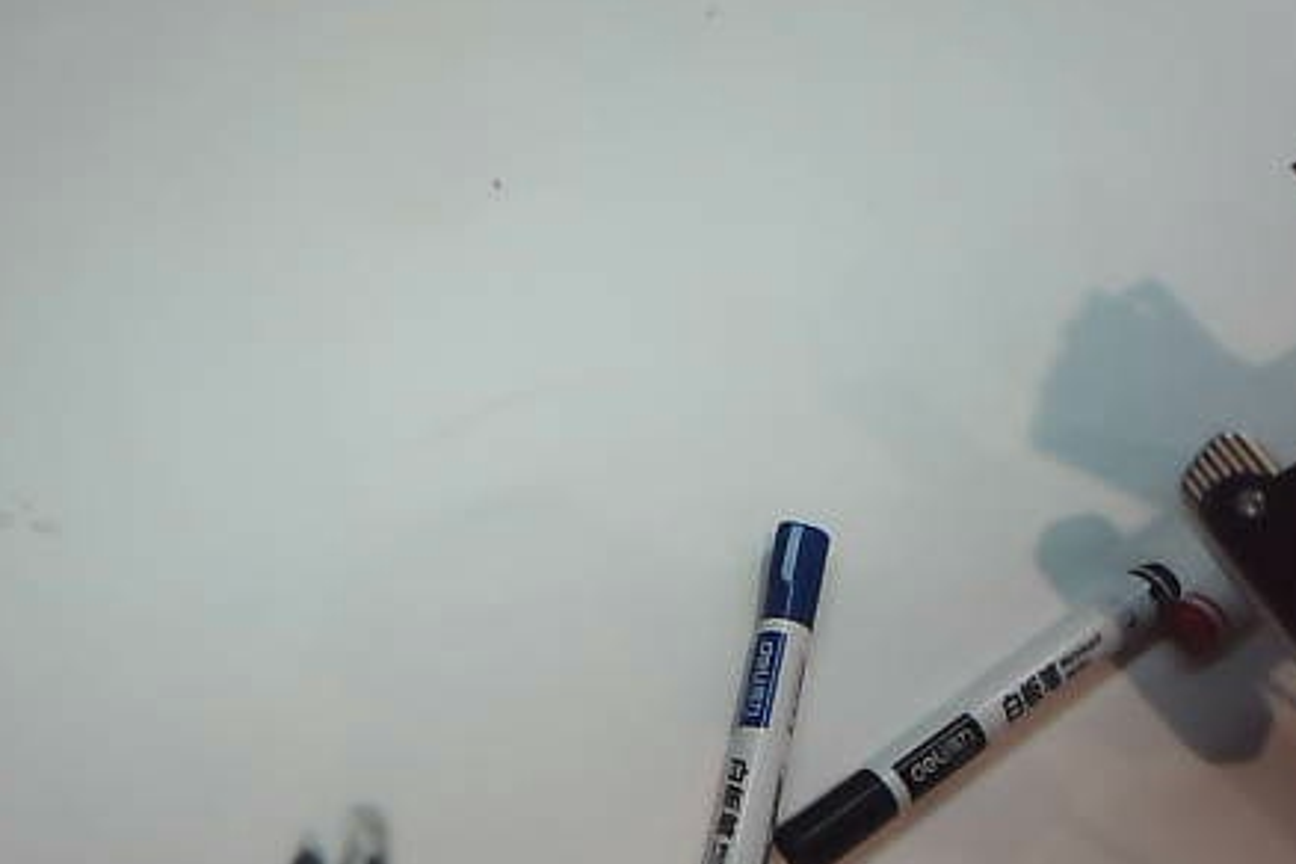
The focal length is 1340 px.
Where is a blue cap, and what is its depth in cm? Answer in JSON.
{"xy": [800, 551], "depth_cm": 39.6}
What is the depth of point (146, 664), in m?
0.386
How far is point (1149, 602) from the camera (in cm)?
39.1
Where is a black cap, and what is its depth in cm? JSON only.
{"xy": [859, 809], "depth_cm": 35.9}
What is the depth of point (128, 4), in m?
0.511
